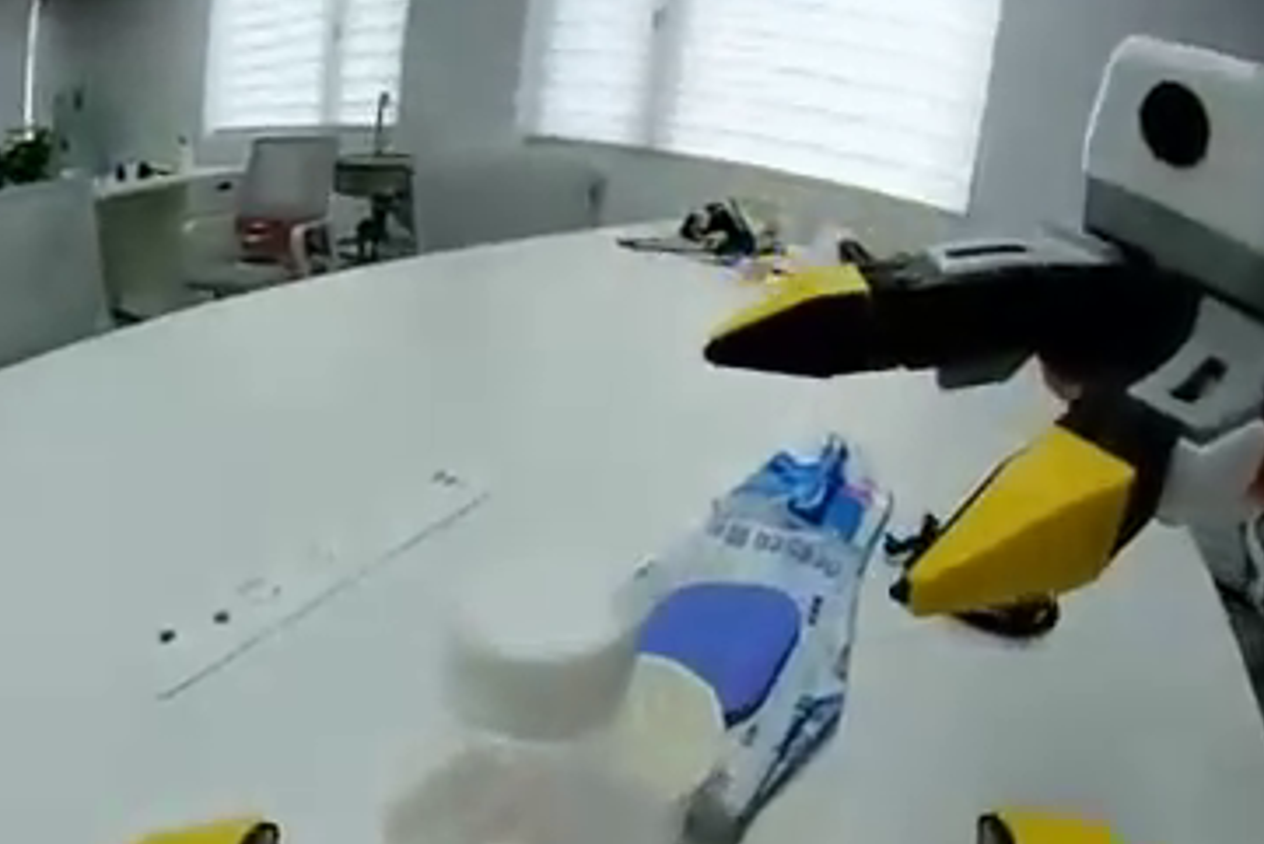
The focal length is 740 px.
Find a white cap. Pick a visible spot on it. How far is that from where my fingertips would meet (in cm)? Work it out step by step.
Where the fingertips would meet: at (614, 788), depth ~ 12.4 cm
White cap: at (540, 632), depth ~ 11.1 cm
Forward = object depth - fingertip depth = 11.1 - 12.4 = -1.3 cm
Right of the fingertips ~ -1.1 cm
Down from the fingertips ~ -3.1 cm
Distance = sqrt(forward**2 + right**2 + down**2) = sqrt((-1.3)**2 + (-1.1)**2 + (-3.1)**2) = 3.5 cm
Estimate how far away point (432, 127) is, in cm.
280.0
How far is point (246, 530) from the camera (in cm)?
41.8
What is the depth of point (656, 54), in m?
2.290
